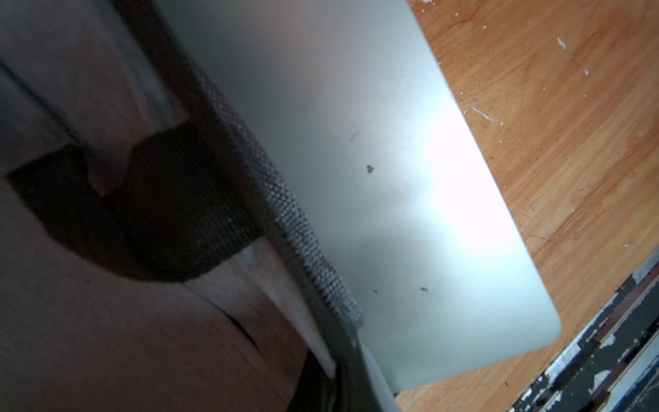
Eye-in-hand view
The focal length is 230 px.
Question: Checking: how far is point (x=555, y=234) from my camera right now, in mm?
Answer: about 196 mm

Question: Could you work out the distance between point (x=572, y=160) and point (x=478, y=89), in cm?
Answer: about 10.2 cm

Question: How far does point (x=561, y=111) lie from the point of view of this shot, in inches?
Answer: about 8.1 in

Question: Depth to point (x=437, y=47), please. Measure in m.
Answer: about 0.201 m

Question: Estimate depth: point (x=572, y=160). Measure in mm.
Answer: about 203 mm

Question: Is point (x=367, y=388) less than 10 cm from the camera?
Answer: yes

